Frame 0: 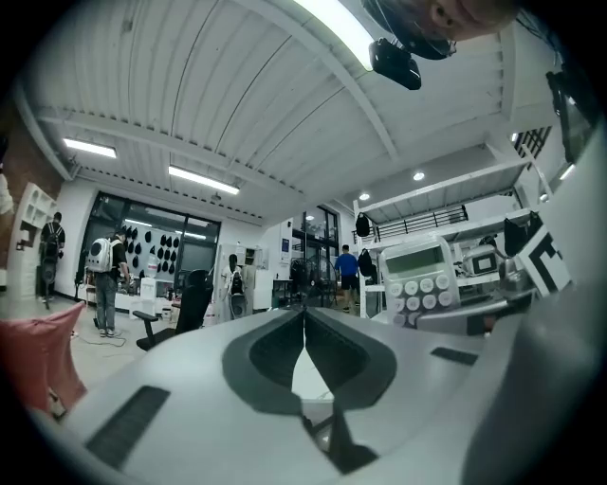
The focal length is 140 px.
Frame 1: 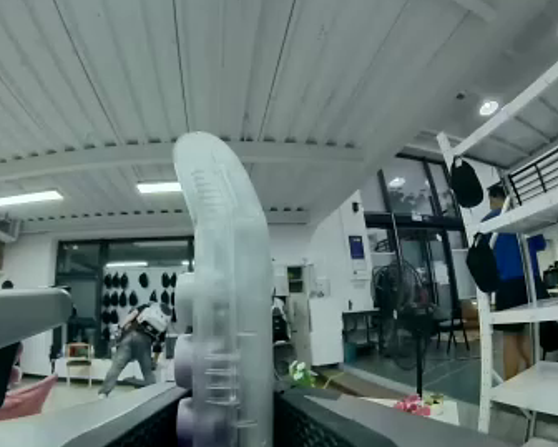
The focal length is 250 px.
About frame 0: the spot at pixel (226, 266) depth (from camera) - 3.0 metres.
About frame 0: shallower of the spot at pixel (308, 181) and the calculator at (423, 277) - The calculator at (423, 277).
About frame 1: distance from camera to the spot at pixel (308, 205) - 4.3 metres.
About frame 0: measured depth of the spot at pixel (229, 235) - 3.6 metres.
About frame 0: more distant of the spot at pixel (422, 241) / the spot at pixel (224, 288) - The spot at pixel (224, 288).
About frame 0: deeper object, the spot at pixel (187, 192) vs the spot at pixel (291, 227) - The spot at pixel (291, 227).
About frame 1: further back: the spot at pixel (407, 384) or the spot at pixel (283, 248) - The spot at pixel (283, 248).
